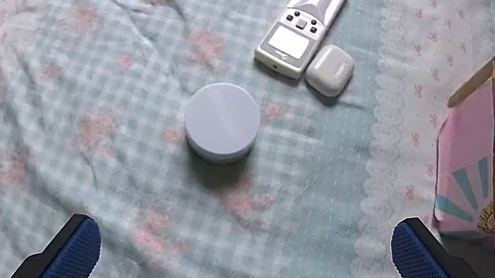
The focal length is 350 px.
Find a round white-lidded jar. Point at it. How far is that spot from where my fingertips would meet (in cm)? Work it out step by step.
Where the fingertips would meet: pixel (246, 210), depth ≈ 13.1 cm
Round white-lidded jar: pixel (222, 122), depth ≈ 31.3 cm
Forward = object depth − fingertip depth = 31.3 − 13.1 = 18.2 cm
Right of the fingertips ≈ -2.2 cm
Down from the fingertips ≈ -3.3 cm
Distance = √(forward² + right² + down²) = √(18.2² + (-2.2)² + (-3.3)²) = 18.6 cm
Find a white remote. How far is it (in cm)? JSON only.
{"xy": [302, 25], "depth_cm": 38.3}
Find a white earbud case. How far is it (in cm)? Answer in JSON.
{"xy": [329, 70], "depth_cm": 36.5}
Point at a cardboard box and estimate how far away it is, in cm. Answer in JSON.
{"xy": [468, 164], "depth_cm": 29.5}
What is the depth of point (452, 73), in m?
0.393
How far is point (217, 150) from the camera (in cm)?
30.3
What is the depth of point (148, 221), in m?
0.310
